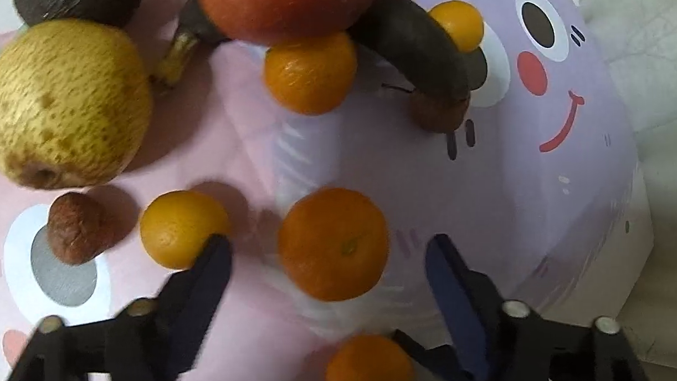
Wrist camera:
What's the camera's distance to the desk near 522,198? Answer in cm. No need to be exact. 19
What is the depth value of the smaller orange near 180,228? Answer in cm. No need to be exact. 11
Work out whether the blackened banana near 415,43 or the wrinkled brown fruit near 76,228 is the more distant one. blackened banana
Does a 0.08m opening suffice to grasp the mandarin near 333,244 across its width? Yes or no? yes
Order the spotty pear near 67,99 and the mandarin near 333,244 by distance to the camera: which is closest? spotty pear
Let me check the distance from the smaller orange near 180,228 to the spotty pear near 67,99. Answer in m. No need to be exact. 0.06
